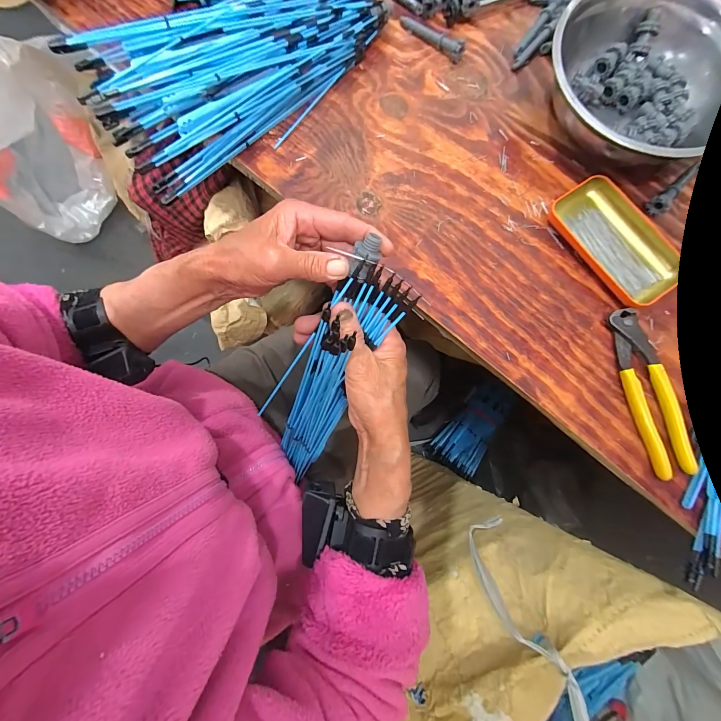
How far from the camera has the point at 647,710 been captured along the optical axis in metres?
0.462

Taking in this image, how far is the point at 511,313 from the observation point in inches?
14.08

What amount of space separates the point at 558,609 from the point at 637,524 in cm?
56.9

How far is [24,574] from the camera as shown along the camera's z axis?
0.462 ft

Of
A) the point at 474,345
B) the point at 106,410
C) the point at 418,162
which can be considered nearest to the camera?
the point at 106,410

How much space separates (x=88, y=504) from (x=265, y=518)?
0.720 feet

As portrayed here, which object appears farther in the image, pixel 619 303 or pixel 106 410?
pixel 619 303

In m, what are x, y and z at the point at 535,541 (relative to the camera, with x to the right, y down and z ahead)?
(0.243, 0.251, 0.462)

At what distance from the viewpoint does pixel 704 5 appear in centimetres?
36.4

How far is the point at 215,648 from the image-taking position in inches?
7.27

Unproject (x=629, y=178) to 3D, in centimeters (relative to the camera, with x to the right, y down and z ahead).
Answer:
(31.3, -21.1, 38.8)

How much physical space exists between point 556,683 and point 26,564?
464 millimetres

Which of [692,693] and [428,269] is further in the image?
[692,693]

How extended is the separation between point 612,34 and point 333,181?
38.0 cm

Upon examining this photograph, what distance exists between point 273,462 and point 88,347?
218mm

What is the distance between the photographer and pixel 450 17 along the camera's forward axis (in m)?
0.435

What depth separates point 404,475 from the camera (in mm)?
278

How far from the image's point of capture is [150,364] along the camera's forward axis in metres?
0.317

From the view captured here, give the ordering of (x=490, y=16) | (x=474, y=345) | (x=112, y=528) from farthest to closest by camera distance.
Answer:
(x=490, y=16) → (x=474, y=345) → (x=112, y=528)

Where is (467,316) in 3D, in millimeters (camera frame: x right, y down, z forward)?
(114, -47, 356)

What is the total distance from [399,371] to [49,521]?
23.2 cm

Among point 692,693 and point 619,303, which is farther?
point 692,693

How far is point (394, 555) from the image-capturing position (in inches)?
10.79
